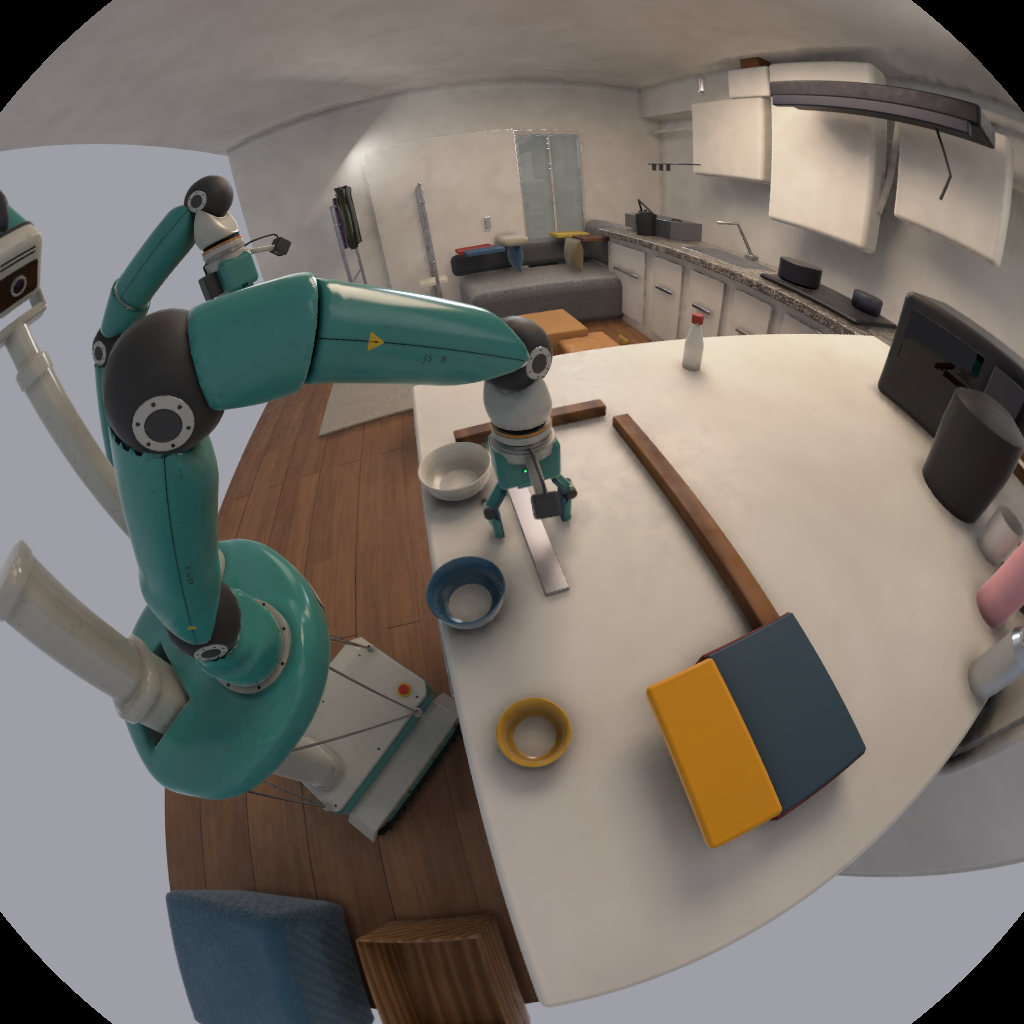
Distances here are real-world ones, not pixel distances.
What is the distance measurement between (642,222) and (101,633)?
3.792 metres

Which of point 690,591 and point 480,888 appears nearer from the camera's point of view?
point 690,591

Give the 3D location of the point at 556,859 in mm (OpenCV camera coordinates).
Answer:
(39, 305, 247)

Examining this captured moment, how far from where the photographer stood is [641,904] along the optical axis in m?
0.203

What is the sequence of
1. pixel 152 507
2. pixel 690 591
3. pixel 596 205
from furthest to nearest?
1. pixel 596 205
2. pixel 690 591
3. pixel 152 507

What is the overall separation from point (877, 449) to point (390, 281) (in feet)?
13.880

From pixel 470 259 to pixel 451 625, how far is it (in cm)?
415.6

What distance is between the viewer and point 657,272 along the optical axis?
255.3 centimetres

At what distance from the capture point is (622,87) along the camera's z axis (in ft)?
7.550

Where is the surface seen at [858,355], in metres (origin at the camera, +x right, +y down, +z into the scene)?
(1.138, -0.514, 0.854)

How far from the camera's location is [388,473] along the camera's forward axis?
2.147 meters

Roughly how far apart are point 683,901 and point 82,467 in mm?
821

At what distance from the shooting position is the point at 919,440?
0.558 m

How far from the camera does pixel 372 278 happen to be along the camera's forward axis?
348.2cm

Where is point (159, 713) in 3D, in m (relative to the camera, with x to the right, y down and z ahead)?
(-0.585, 0.334, 0.398)

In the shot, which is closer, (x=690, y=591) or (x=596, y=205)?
(x=690, y=591)

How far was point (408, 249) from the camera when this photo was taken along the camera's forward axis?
10.766 feet

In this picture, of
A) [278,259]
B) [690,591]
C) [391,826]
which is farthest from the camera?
[278,259]

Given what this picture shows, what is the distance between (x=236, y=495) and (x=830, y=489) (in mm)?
2958

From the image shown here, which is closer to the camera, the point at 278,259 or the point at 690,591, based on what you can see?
the point at 690,591

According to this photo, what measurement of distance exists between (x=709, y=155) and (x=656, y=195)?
150.0 cm

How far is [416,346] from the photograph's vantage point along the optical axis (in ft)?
0.784

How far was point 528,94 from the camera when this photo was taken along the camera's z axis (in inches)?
91.52
